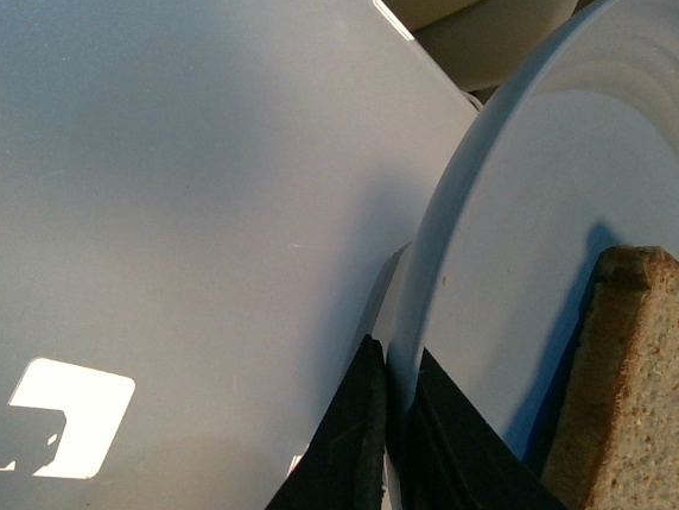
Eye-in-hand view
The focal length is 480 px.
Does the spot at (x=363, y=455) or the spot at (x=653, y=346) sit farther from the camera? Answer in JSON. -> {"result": "spot at (x=653, y=346)"}
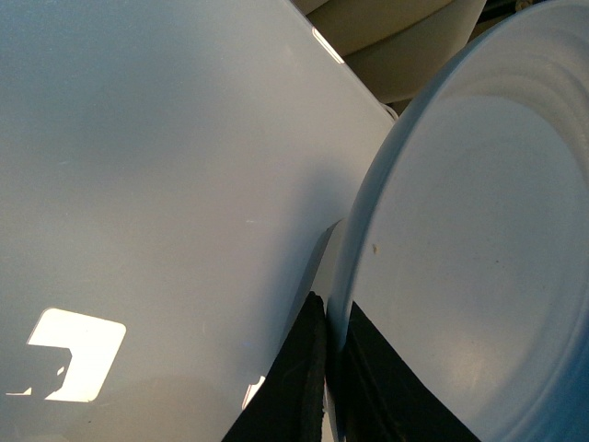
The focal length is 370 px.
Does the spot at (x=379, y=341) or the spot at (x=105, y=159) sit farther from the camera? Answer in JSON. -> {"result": "spot at (x=105, y=159)"}
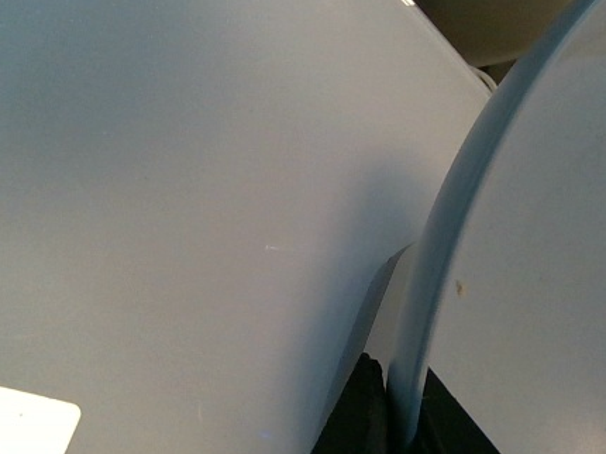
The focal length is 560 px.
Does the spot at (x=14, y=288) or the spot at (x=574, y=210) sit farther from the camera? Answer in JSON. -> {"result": "spot at (x=14, y=288)"}
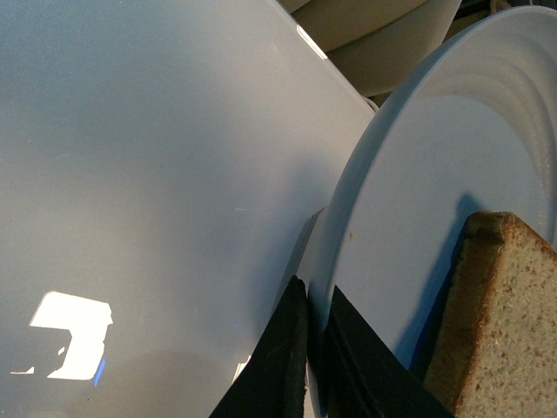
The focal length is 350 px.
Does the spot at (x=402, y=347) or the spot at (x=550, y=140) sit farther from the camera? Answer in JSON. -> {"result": "spot at (x=550, y=140)"}
